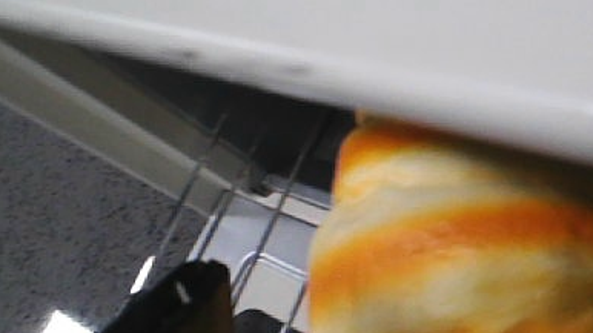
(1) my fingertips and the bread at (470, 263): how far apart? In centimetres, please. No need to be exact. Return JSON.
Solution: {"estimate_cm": 3}
